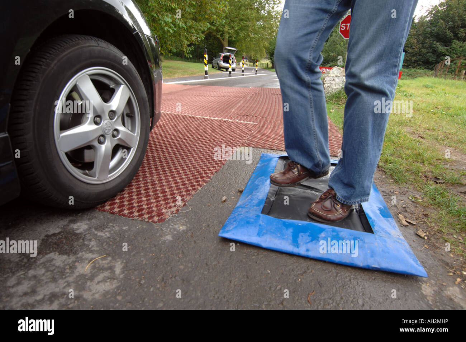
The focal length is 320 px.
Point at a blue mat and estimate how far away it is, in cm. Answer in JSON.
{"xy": [318, 233], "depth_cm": 120.2}
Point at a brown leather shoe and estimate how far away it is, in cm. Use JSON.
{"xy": [293, 175], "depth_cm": 148.5}
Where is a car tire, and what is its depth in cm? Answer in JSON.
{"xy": [60, 127], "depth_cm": 125.7}
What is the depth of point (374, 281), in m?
1.044
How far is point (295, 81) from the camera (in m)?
1.385
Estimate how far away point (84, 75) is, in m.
1.212
